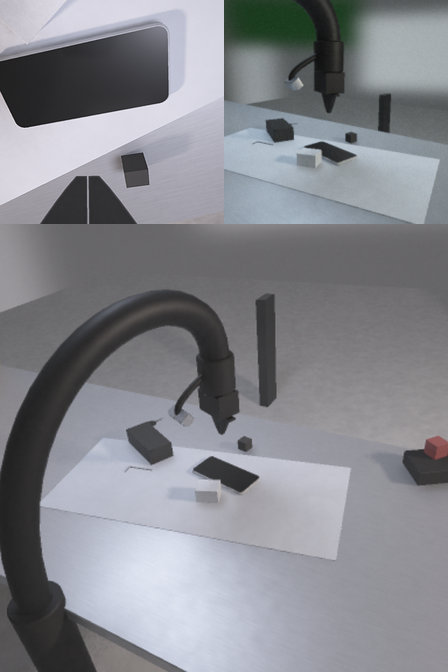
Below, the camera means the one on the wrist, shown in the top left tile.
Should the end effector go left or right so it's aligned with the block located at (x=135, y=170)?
right
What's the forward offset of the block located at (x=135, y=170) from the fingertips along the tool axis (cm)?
8.7
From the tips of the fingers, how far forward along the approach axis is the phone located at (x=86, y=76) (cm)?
10.2
